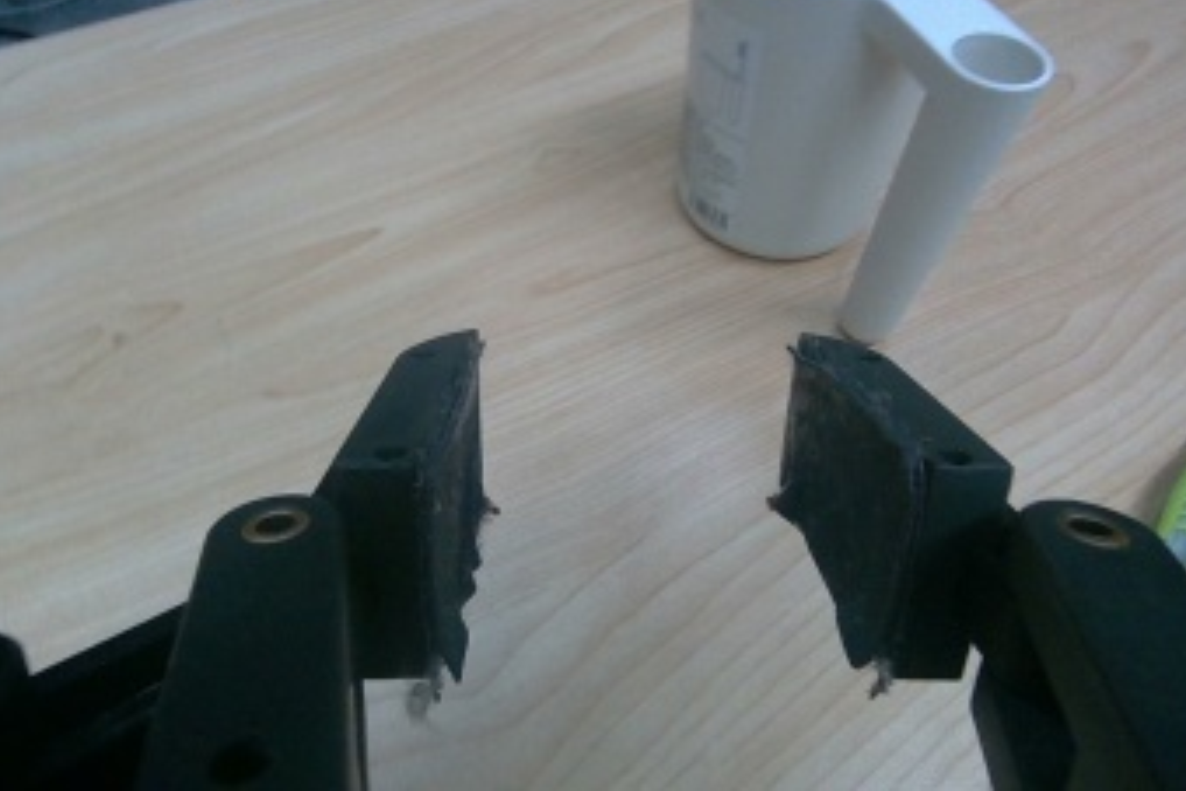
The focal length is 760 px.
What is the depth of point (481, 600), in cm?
19.5
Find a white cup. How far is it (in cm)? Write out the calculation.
Position in the image: (869, 82)
Opposite edges: (692, 7), (981, 184)
Span in pixels = sqrt((981 - 692)^2 + (184 - 7)^2) = 339 px
Real span ≈ 9.3 cm
Distance = focal length * real span / span in pixels = 760 * 9.3 / 339 = 20.8 cm
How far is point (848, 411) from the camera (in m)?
0.090
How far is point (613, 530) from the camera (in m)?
0.206
